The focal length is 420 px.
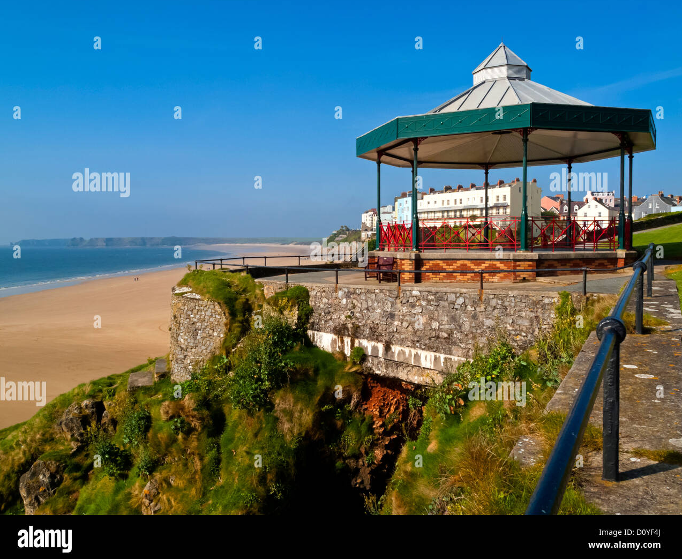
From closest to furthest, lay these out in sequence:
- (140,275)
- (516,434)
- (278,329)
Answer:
1. (516,434)
2. (278,329)
3. (140,275)

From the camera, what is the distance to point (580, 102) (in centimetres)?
1316

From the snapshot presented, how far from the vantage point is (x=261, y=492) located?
9025 millimetres

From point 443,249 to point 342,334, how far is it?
516cm

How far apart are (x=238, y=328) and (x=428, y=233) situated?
23.5ft

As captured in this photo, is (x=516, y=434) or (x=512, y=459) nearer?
(x=512, y=459)

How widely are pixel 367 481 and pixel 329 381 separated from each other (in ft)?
7.94

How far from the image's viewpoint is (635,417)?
329 centimetres

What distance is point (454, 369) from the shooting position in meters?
9.32

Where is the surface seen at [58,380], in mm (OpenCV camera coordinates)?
(-15167, 5404, 22405)

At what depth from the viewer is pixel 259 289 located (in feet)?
42.1

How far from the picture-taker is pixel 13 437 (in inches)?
598

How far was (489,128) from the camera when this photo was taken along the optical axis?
1151cm

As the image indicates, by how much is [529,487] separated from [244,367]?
8.58 meters

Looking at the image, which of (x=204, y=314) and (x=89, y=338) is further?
(x=89, y=338)

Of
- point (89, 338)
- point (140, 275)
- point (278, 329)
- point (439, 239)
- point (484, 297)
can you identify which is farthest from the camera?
point (140, 275)

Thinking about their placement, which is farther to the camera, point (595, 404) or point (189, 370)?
point (189, 370)

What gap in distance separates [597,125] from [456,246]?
512 cm

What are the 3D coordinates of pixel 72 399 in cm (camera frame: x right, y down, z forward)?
(-1032, 461, 1603)

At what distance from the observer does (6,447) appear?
14.7 metres

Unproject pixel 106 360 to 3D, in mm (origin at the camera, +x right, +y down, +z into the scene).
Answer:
(-14212, 4948, 25376)

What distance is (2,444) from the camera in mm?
14967

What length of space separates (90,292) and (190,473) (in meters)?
50.5
